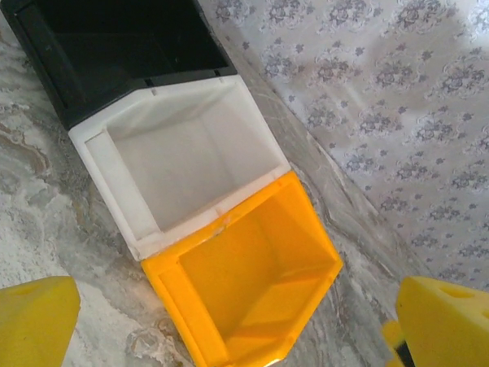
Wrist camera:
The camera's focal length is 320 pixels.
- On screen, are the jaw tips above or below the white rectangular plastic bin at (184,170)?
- Below.
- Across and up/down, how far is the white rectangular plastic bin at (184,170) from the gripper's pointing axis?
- Left 58 millimeters / down 78 millimeters.
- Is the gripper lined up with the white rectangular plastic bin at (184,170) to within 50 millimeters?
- No.
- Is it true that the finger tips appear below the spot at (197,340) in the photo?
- No.
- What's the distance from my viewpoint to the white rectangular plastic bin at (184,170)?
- 356 millimeters.
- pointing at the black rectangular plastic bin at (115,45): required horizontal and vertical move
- Left 136 millimeters / up 49 millimeters.
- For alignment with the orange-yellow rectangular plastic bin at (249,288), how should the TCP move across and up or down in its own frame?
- Right 15 millimeters / down 193 millimeters.
